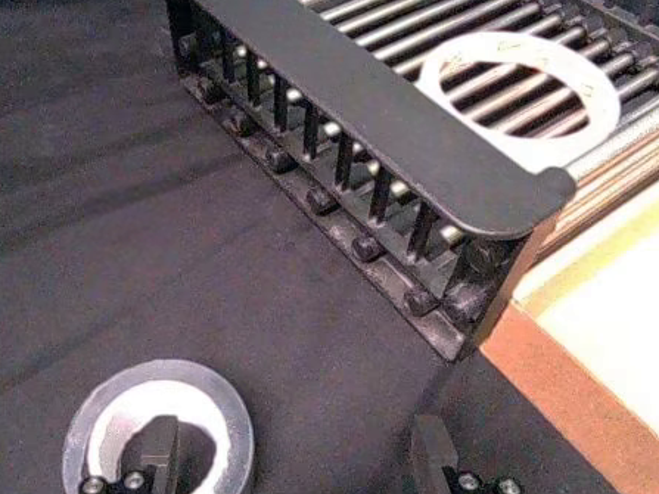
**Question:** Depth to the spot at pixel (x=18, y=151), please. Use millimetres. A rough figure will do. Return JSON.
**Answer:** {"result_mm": 287}

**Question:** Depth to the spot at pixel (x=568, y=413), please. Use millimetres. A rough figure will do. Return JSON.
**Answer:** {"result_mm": 203}

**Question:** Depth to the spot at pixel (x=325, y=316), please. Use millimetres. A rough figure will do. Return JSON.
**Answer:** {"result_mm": 236}

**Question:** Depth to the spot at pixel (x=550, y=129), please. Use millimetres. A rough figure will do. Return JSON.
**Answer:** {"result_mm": 293}

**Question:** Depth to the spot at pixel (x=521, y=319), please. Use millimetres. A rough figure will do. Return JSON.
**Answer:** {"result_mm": 201}

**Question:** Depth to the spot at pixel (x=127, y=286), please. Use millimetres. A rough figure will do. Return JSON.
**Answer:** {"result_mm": 240}

